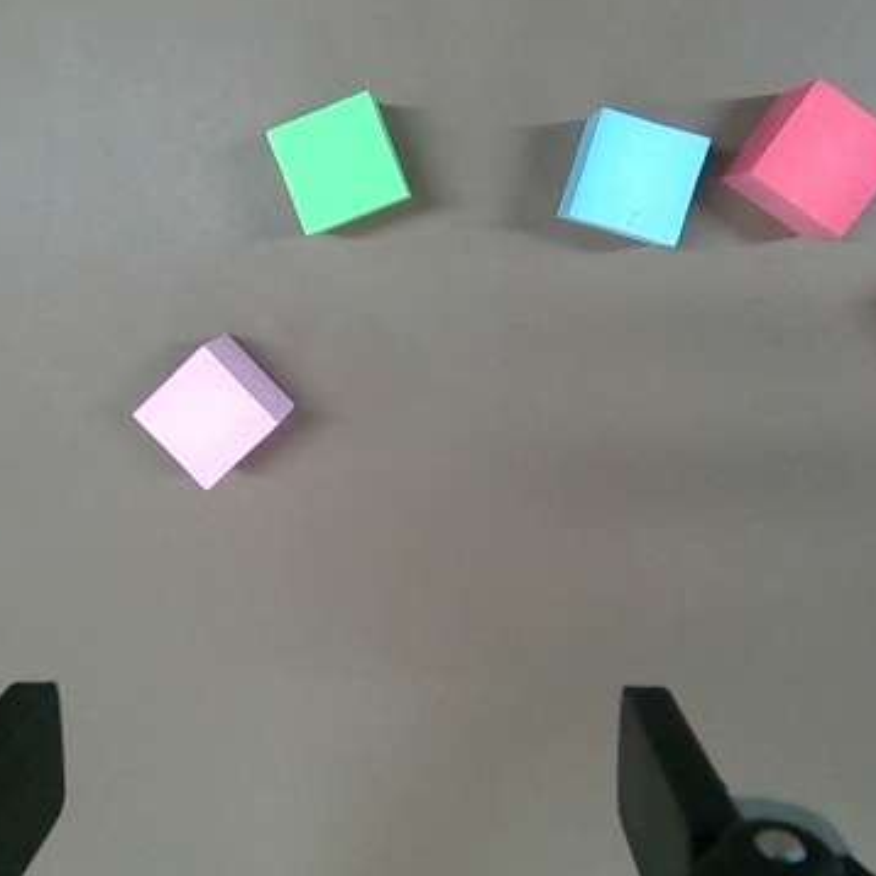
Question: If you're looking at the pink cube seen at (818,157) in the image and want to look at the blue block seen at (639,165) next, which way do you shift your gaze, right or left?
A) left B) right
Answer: A

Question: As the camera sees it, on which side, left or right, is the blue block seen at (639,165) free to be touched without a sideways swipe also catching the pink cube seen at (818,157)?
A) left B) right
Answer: A

